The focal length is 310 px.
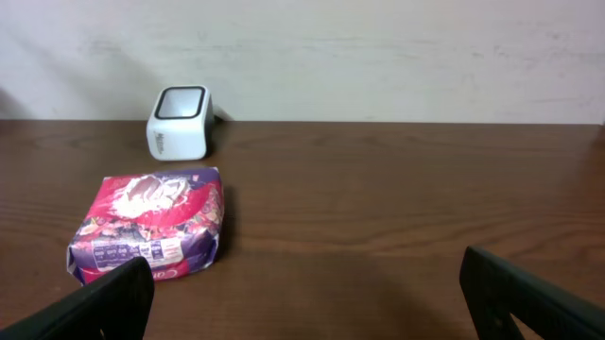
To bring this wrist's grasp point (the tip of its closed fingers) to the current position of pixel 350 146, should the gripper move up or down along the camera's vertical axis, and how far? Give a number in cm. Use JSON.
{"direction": "up", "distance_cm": 7.1}

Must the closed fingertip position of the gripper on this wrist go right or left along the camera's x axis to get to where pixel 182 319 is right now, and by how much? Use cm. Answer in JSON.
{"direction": "left", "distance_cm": 9.8}

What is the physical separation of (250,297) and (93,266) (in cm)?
13.7

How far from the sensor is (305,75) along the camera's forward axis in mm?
560

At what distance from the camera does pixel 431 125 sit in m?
0.585

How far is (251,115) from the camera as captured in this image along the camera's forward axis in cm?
60.7

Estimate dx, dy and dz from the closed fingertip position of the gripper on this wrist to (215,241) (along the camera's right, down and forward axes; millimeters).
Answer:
(-77, 32, 185)

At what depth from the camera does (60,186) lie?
42.6 centimetres

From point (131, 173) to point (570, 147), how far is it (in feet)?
2.307

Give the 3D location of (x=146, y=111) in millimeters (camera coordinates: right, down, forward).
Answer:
(-308, -114, 613)

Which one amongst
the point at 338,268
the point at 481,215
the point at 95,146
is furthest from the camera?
the point at 95,146

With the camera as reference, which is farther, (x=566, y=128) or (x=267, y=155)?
(x=566, y=128)

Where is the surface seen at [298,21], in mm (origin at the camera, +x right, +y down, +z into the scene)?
(-3, -248, 514)

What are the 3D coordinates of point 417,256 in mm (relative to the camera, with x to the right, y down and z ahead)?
(119, 89, 311)

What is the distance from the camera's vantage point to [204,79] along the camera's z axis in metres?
0.573

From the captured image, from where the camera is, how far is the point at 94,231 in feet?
0.873

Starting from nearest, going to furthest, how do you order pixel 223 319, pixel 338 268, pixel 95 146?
pixel 223 319 < pixel 338 268 < pixel 95 146

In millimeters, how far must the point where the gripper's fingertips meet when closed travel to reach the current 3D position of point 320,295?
197

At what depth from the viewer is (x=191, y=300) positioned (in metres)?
0.271

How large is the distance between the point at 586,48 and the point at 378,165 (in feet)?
1.396

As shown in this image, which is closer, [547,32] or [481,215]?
[481,215]

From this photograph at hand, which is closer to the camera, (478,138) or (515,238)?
(515,238)

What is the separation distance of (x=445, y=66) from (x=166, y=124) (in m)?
0.479

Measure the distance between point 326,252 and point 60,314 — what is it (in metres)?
0.271

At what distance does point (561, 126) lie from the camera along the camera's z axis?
579 mm

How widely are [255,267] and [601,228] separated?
38.5 cm

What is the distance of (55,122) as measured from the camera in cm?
62.0
